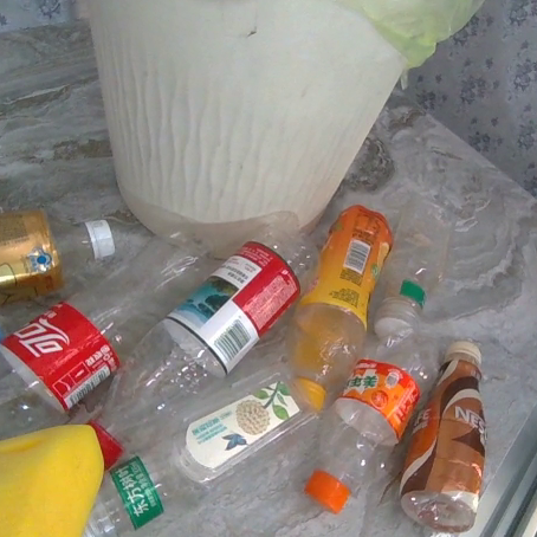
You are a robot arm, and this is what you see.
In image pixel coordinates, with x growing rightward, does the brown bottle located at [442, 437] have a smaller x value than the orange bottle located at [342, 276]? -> no
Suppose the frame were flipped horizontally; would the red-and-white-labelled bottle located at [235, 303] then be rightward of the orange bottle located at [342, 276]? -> yes
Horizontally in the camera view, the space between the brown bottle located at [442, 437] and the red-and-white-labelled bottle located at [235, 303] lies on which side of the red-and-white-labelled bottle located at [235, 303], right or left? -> right
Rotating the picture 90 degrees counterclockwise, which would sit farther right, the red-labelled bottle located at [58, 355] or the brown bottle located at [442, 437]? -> the brown bottle
